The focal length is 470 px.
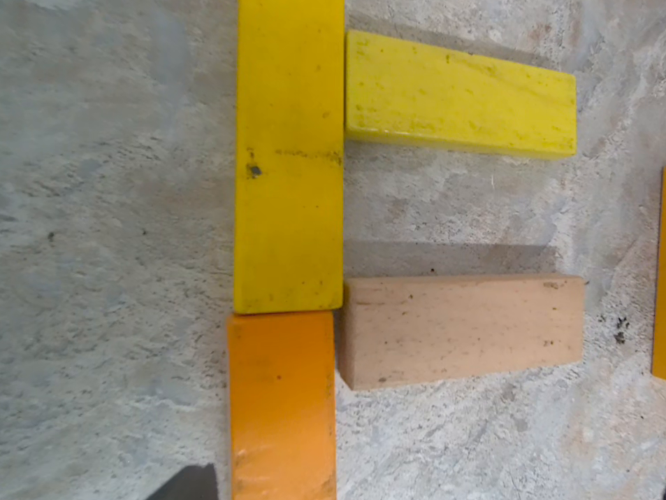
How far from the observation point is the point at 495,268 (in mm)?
164

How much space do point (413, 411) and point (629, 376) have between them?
0.324ft

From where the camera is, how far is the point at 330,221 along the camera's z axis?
0.450 ft

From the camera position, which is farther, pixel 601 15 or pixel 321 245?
pixel 601 15

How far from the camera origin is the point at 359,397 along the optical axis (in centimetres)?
15.5

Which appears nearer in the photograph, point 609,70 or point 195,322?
point 195,322

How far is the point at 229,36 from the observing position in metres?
0.143

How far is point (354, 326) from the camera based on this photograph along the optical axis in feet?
0.456

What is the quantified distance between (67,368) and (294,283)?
0.058 m

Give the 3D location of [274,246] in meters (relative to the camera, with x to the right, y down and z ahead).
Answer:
(-0.014, -0.001, 0.134)

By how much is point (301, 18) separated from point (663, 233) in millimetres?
168

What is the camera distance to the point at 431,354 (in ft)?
0.472

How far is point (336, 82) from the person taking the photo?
0.135 m

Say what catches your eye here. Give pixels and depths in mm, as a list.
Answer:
- long yellow bar [288, 142]: 133 mm
- top yellow bar [459, 93]: 144 mm
- orange bar [281, 456]: 138 mm
- tan bar [459, 331]: 145 mm

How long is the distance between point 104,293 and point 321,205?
0.193 ft

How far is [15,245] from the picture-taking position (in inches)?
5.31

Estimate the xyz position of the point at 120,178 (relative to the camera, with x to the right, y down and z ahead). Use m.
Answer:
(-0.054, -0.018, 0.139)
